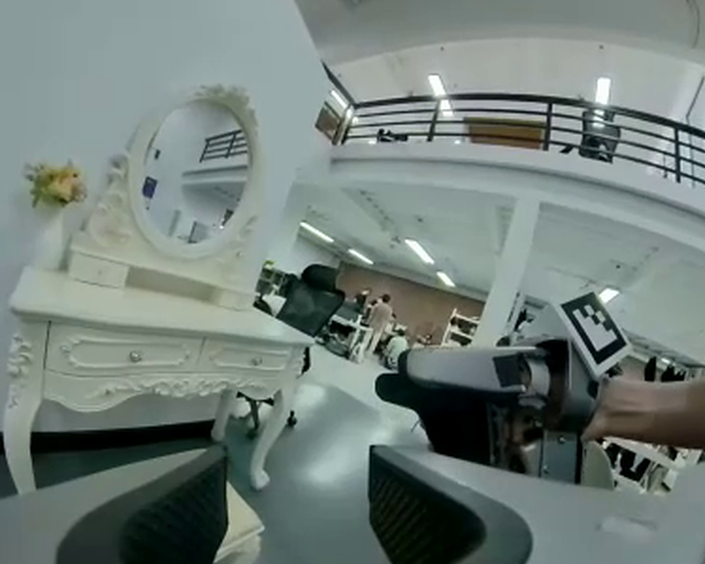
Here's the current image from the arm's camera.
Q1. Please tell me the depth of the stool @ x=240, y=529 as seen from the camera. [inches]
A1. Roughly 18.2 in.

Q2. Please tell me the depth of the point at x=538, y=159 as seen from the camera. [inches]
A2. Roughly 96.6 in.

Q3. Please tell me the depth of the point at x=302, y=283 as seen from the camera. [inches]
A3. Roughly 83.6 in.

Q4. Please tell me the depth of the point at x=261, y=217 as seen from the camera. [inches]
A4. Roughly 50.1 in.

